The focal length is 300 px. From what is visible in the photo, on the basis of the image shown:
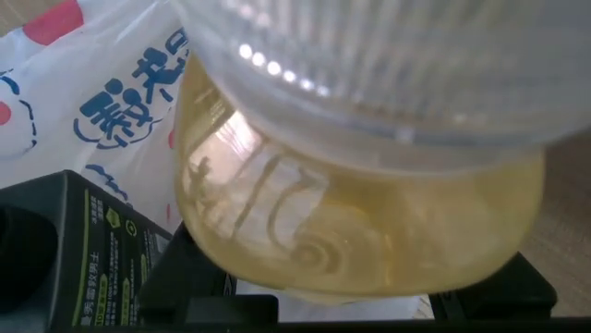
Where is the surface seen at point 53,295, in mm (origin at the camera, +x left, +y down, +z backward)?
(70, 38, -87)

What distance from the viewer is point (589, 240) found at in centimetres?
16.4

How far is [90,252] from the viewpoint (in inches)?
4.12

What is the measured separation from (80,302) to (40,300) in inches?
0.45

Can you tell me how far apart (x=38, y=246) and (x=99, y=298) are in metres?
0.028

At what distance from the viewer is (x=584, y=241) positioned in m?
0.164

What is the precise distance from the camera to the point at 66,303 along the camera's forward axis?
8.9 centimetres

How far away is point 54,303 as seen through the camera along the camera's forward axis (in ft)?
0.282

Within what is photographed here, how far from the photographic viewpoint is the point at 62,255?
0.094m

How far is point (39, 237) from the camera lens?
0.090 m

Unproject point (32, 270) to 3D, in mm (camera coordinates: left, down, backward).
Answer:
(75, 30, -86)

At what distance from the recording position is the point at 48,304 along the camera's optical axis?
0.280 ft

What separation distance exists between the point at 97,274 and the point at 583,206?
24.8 centimetres

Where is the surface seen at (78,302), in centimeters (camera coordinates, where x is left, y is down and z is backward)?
(6.7, 4.3, -9.4)

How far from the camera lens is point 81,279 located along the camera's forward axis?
0.098m
